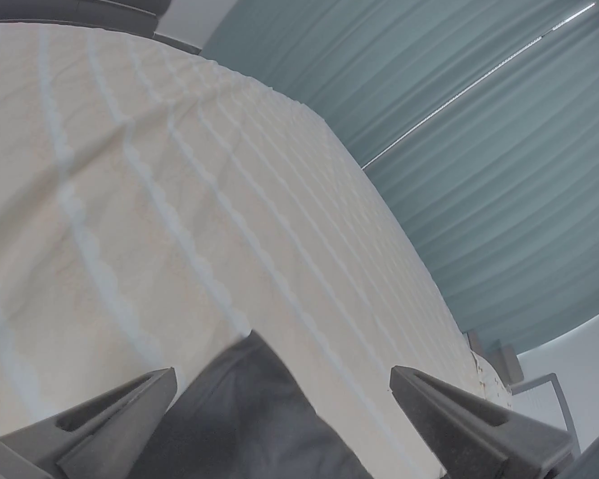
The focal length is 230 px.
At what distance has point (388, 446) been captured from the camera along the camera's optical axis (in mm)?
239

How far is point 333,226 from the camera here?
1.491 ft

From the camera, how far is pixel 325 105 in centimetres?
137.1

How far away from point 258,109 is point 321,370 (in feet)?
1.814

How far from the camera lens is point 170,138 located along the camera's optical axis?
0.813 ft

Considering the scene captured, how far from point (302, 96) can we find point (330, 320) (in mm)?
1530

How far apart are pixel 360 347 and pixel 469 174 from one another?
4.347 ft

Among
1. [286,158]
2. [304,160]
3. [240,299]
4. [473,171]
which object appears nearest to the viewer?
[240,299]

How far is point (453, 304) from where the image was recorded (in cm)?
137.7

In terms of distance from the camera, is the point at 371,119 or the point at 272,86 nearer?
the point at 371,119

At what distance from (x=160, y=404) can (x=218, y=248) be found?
0.160 metres

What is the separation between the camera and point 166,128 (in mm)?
252

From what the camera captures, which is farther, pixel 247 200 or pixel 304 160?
pixel 304 160

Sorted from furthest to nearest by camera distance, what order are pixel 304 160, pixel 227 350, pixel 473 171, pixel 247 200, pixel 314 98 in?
pixel 314 98 > pixel 473 171 > pixel 304 160 > pixel 247 200 > pixel 227 350

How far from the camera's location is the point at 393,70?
115.2 cm

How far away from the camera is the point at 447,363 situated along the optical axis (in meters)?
0.615

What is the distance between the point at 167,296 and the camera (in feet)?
0.512

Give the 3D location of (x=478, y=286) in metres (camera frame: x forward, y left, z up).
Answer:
(1.283, -1.151, -0.282)

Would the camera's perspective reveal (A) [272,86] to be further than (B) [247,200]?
Yes

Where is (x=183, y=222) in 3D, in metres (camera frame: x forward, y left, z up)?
(0.202, 0.108, 0.017)

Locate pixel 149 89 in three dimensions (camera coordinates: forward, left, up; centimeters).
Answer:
(27.0, 21.3, 22.4)

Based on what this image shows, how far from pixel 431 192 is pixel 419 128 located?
0.370 m

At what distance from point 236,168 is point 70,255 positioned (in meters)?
0.236
